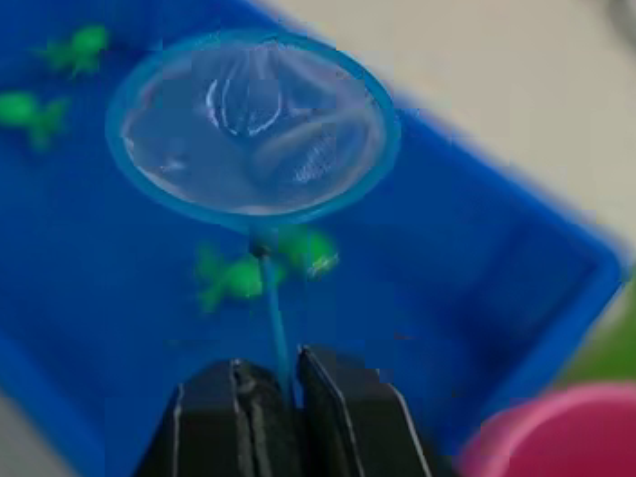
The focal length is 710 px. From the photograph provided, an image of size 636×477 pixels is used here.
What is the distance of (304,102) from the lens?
0.192 m

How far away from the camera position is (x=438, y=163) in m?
0.283

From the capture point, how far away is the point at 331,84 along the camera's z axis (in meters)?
0.196

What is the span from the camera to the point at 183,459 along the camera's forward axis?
0.065 metres

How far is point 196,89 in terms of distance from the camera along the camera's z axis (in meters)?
0.191

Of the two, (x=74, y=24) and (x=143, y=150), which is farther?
(x=74, y=24)

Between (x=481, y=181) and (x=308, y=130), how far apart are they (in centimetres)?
11.0

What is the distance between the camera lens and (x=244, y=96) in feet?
0.628

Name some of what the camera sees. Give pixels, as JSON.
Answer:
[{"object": "net", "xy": [253, 125]}]

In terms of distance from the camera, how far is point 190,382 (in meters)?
0.081

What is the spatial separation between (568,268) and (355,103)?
12.1 centimetres

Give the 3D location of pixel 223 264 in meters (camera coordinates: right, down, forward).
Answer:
(-0.039, 0.011, 0.291)

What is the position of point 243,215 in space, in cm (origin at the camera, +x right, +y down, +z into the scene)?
(-1.8, -0.5, 17.0)

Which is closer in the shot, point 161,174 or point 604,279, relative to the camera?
point 161,174

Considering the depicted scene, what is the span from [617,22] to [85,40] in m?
0.351

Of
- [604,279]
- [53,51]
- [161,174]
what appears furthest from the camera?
[53,51]

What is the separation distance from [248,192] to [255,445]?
0.361ft

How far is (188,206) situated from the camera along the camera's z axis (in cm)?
17.1
